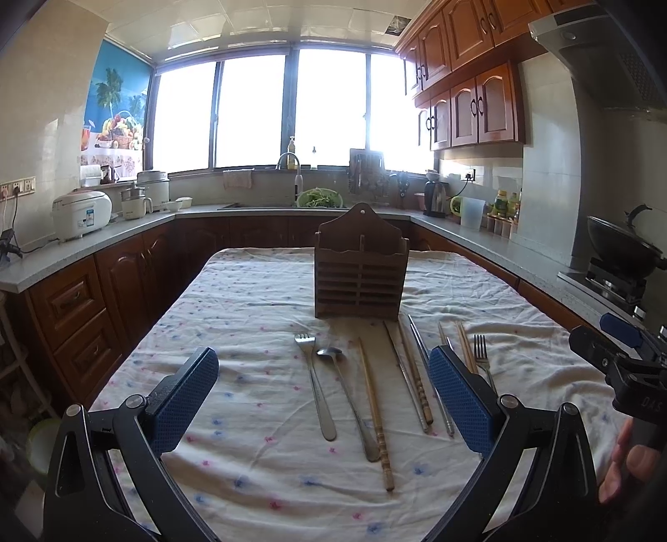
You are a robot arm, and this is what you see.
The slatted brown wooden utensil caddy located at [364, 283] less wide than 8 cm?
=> Nope.
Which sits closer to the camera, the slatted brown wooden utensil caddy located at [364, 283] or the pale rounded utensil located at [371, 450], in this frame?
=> pale rounded utensil
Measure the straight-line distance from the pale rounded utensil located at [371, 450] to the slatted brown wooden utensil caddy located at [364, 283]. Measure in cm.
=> 25.5
